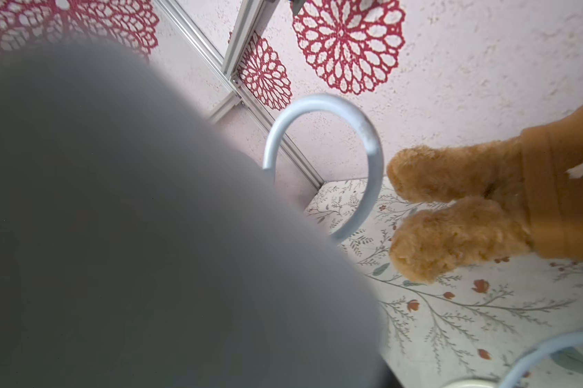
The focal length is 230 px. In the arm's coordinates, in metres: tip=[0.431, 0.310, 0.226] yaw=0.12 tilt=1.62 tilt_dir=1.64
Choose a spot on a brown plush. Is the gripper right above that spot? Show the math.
Brown plush: pixel (522, 209)
Going straight down, the gripper lands: below the image
Gap right in the image: about 0.149 m
Gap up in the image: about 0.119 m
Image right, in the arm's axes = (cos(yaw), sin(yaw)) = (cos(0.12), sin(0.12)) = (0.993, 0.120)
Image up, in the arm's axes = (-sin(yaw), cos(yaw)) = (-0.120, 0.993)
Move = gap right * image right + gap up * image up = 0.149 * (0.993, 0.120) + 0.119 * (-0.120, 0.993) = (0.134, 0.136) m
Goal = tip + move = (0.431, 0.310) + (0.134, 0.136) = (0.565, 0.446) m
Length of the move = sqrt(0.134^2 + 0.136^2) = 0.191 m
Lined up (within 0.02 m)? 0.191 >= 0.02, so no
